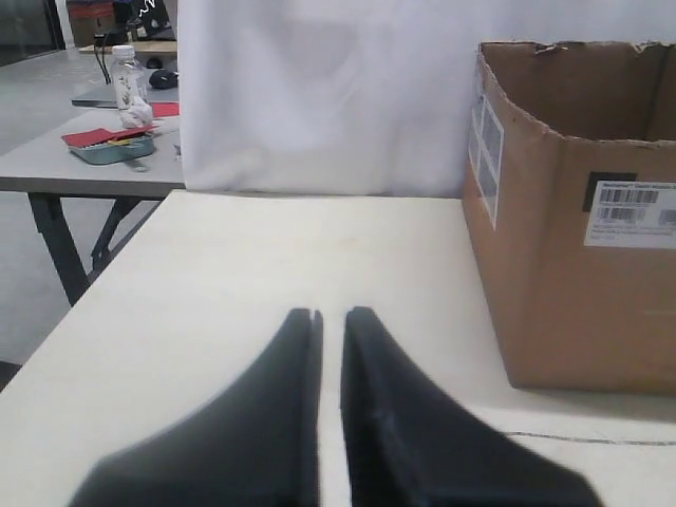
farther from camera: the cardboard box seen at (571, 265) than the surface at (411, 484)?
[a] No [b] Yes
b
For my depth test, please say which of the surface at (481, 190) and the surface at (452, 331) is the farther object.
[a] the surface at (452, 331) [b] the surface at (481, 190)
b
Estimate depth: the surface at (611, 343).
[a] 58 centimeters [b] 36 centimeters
b
